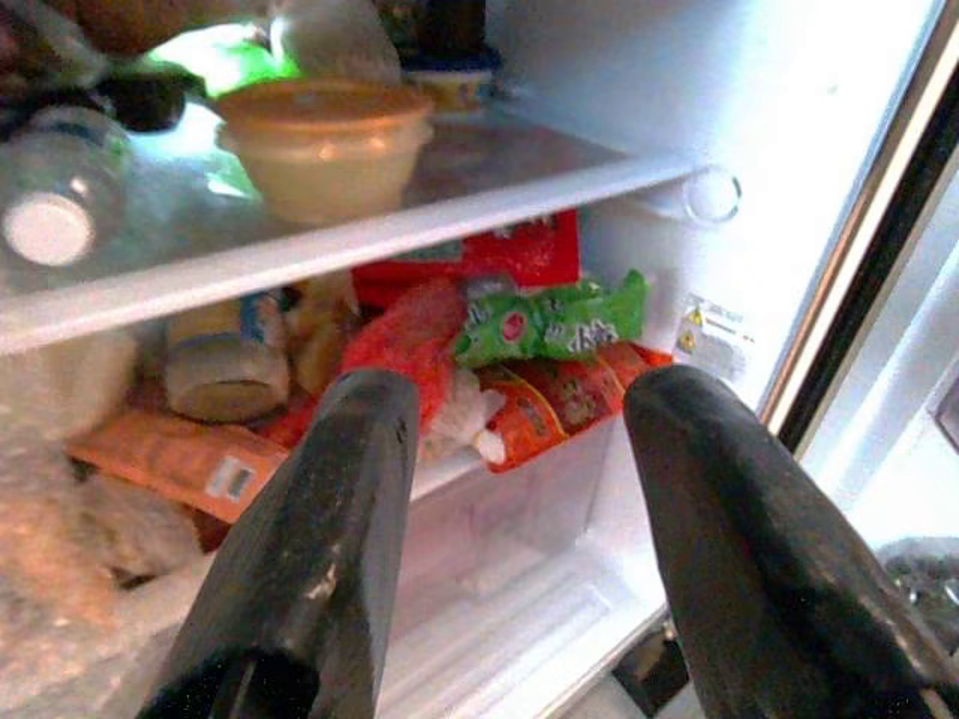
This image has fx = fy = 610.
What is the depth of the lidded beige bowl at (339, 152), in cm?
33.0
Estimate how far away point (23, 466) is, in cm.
26.5
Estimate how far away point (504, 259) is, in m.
0.48
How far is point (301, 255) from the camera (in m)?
0.30
